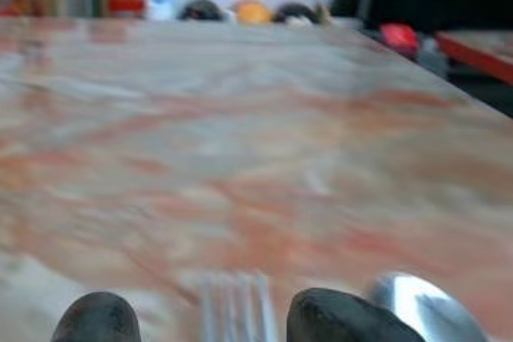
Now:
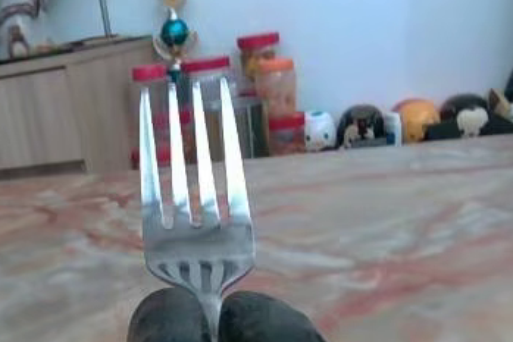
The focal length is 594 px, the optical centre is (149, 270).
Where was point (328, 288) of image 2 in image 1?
[116, 112]
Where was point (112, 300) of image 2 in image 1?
out of view
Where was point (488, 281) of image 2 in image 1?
[256, 113]
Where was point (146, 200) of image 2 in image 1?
moved
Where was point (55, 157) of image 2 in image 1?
out of view
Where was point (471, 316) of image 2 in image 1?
[232, 133]
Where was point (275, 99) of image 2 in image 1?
out of view
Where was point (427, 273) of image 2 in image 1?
[207, 106]
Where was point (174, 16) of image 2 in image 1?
out of view
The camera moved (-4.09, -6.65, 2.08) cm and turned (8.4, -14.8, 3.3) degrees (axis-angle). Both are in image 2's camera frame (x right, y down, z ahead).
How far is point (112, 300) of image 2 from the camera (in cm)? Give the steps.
In image 1: out of view, so can't triangulate
Depth ≈ 44.5 cm
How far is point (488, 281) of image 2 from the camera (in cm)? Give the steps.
In image 1: (256, 113)
Lens distortion: small
With the camera's turn undone = (256, 113) rotated by (-8.4, 14.8, -3.3) degrees = (413, 184)
Shift in y = 184 − 281 = -97 px
Pixels from centre = 184 − 270 = -86 px
Depth = (focal length × move down − pixels from centre × move ahead) ÷ shift = (594 × (-6.65) − (-86) × 2.08) ÷ (-97) = (-3950.1 − (-178.88)) ÷ (-97) = -3771.22 ÷ (-97) = 38.9 cm
